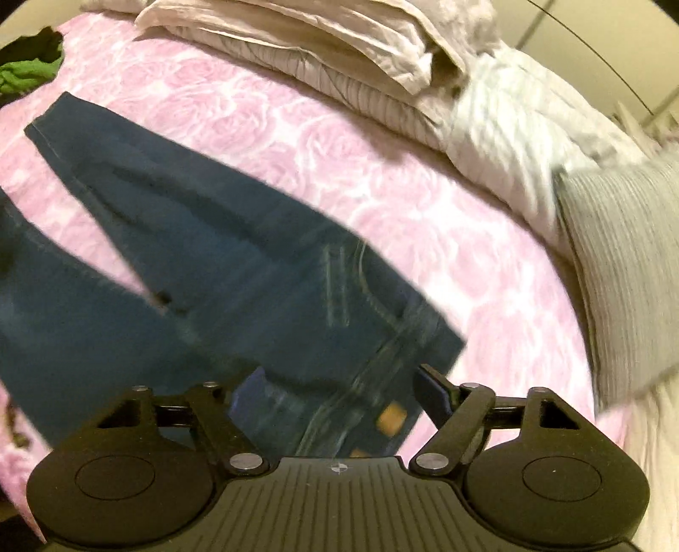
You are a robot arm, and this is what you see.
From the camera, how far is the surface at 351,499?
0.047 m
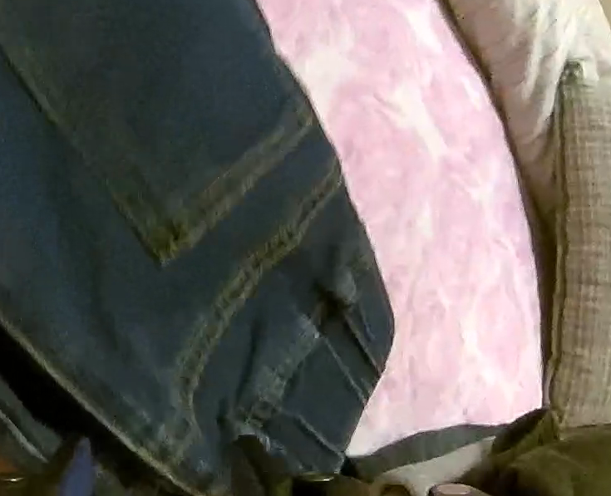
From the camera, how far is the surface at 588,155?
0.646 m
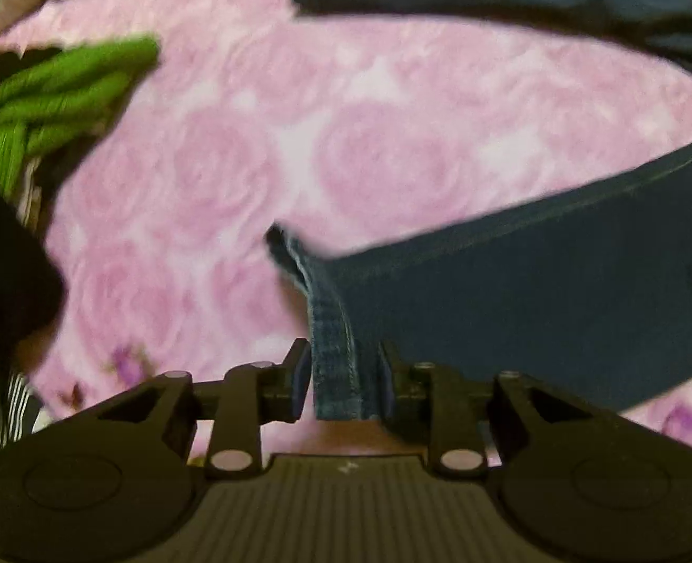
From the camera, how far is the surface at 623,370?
0.223 m
